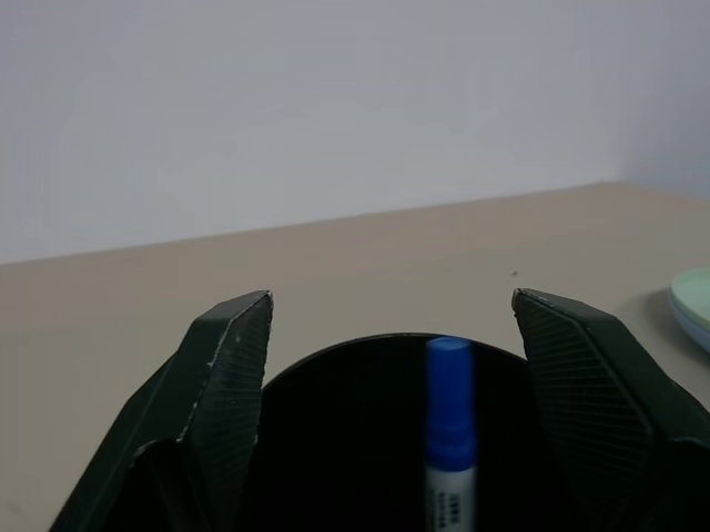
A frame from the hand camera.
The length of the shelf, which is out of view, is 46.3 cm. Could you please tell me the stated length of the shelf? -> 46.3 cm
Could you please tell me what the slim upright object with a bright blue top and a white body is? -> A marker pen
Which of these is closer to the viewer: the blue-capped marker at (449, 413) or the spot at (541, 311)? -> The spot at (541, 311).
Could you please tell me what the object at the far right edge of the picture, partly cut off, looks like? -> It looks like a pale green, rounded dish or bowl with a light blue underside.
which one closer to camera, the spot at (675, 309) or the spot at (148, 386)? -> The spot at (148, 386).
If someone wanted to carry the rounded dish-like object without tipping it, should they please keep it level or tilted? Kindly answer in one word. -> Level
